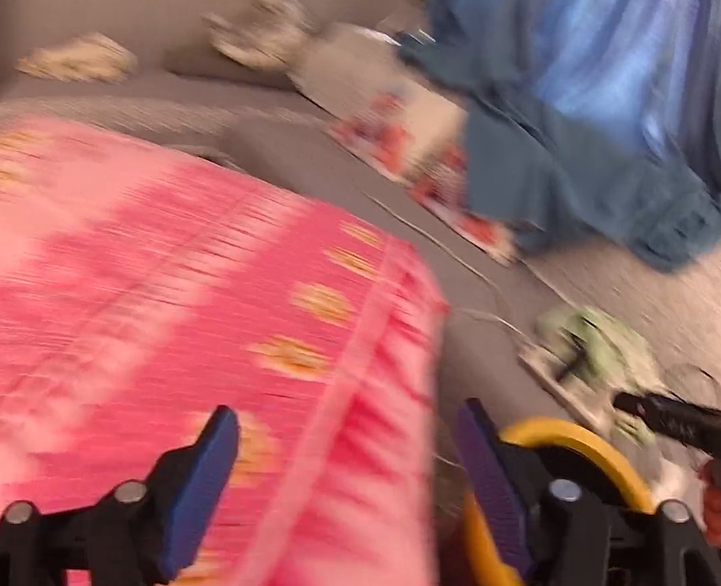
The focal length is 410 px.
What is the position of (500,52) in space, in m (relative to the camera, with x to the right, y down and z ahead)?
(0.502, -0.855, 1.215)

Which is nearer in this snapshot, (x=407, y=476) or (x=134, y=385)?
(x=134, y=385)

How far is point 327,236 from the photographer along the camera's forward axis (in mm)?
465

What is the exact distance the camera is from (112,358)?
24.4 cm

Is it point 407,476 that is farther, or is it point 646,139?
point 646,139

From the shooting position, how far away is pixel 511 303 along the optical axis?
85.7cm

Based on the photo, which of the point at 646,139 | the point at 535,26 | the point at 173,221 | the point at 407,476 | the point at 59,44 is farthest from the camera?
the point at 59,44

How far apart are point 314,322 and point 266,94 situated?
70.67 inches

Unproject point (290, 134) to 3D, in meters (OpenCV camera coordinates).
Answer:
(-0.233, -0.543, 1.309)

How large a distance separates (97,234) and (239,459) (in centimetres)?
27.7

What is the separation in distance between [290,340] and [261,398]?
6.3cm

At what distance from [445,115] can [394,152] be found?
23.0 centimetres

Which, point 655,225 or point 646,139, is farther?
point 646,139

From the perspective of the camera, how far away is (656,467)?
21.80 inches

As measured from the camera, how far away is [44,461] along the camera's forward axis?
0.17 m

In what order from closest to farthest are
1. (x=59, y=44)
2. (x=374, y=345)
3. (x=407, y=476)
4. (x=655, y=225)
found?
(x=407, y=476) → (x=374, y=345) → (x=655, y=225) → (x=59, y=44)

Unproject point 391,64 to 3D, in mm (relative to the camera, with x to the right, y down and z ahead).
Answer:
(147, -1039, 1656)

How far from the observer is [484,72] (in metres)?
1.25

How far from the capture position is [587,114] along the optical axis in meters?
1.11

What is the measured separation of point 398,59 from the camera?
165.1 cm

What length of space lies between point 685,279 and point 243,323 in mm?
1062

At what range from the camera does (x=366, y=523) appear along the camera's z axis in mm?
221
